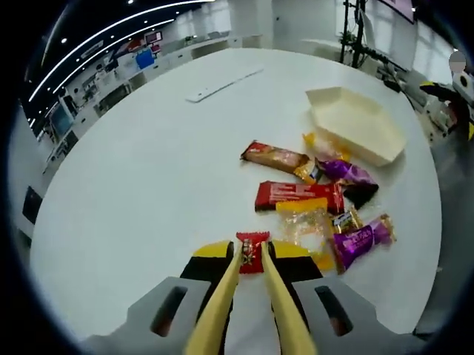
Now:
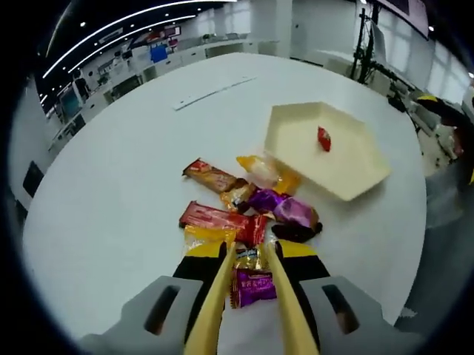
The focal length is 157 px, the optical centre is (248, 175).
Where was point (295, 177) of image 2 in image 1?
[345, 149]
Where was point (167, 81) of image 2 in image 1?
[169, 80]
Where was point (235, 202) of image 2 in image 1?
[312, 174]
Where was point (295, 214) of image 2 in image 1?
[363, 176]
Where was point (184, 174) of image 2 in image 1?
[241, 159]
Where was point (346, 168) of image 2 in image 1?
[375, 140]
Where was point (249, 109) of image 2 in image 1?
[276, 96]
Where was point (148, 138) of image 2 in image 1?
[174, 131]
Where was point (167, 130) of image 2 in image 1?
[195, 120]
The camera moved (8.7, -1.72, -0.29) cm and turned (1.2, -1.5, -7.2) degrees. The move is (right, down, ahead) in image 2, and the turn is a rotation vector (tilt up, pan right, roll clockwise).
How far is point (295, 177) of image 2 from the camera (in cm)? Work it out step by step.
In image 1: (345, 149)
Lens distortion: too large to triangulate
Depth by eye ≈ 17.6 cm
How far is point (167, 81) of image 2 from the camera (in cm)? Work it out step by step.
In image 1: (169, 80)
Lens distortion: too large to triangulate
Depth by eye ≈ 54.7 cm
